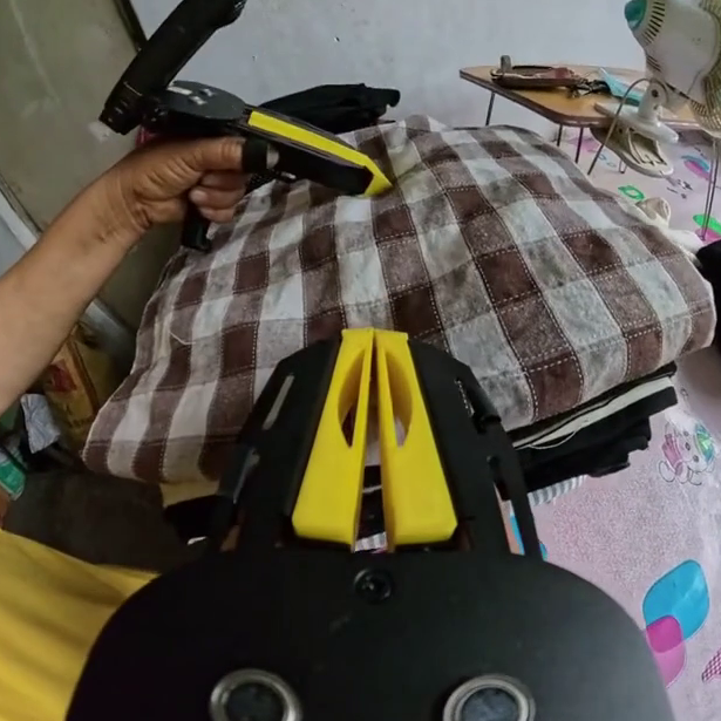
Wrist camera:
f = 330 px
Check which of the surface at (127, 447) and the surface at (603, 505) is farther from the camera.
The surface at (603, 505).
Depth reading at the surface at (471, 492)? Roughly is fine.
7cm.
Range to the surface at (181, 462)? Roughly is fine.
18cm.
Which one is less deep in the scene, the surface at (633, 220) or the surface at (419, 469)?
The surface at (419, 469).
The surface at (426, 432) is how far from the camera? Roughly is fine.
8cm.
Say how far the surface at (419, 469) is from the surface at (633, 220). Roughly is fine.
27cm.
Any idea how far the surface at (471, 492) is from the surface at (426, 432)? Roughly is fine.
2cm.
How far apart are the surface at (181, 462) and the surface at (603, 505) in real space, point to point? Roughly is fine.
67cm.
